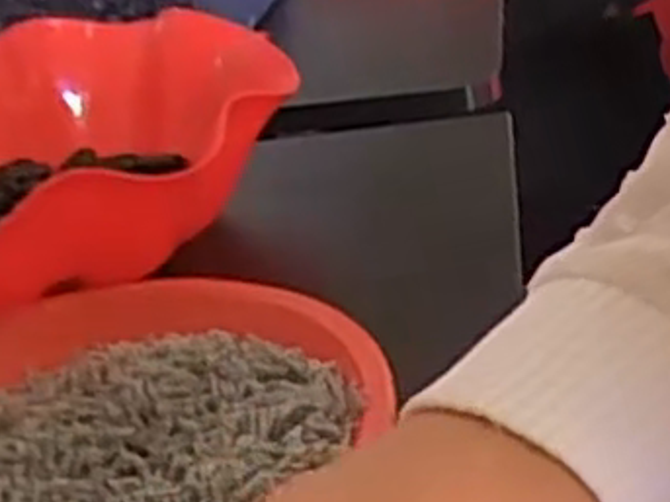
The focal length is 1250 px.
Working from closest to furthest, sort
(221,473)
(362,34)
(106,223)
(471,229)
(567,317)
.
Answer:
(567,317), (221,473), (106,223), (471,229), (362,34)

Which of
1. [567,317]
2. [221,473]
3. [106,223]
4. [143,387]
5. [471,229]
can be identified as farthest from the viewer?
[471,229]

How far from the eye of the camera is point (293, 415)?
368 millimetres

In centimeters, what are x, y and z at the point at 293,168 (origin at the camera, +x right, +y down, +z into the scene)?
(-1.8, -3.9, 60.5)

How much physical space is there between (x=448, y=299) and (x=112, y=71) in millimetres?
204

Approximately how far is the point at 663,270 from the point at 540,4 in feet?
4.71

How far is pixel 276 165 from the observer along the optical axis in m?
0.60

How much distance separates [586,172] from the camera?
44.33 inches

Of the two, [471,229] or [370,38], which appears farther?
[370,38]

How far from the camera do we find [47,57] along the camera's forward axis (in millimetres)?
648

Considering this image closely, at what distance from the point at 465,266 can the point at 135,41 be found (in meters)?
0.20

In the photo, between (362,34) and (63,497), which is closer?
(63,497)

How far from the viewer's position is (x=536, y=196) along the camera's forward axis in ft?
3.71

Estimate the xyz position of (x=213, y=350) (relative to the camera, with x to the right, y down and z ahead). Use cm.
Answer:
(-3.8, 3.2, 40.6)

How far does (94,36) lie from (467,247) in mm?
209

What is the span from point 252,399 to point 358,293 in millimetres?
235

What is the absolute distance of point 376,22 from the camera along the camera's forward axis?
104.2cm

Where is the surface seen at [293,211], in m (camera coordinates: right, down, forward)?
(-0.018, -0.018, 0.604)

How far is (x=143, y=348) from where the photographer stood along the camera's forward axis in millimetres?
423

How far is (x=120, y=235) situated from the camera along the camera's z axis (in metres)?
0.47

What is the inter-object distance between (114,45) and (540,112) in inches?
21.01

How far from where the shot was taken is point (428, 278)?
0.61 m

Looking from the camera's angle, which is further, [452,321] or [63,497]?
[452,321]
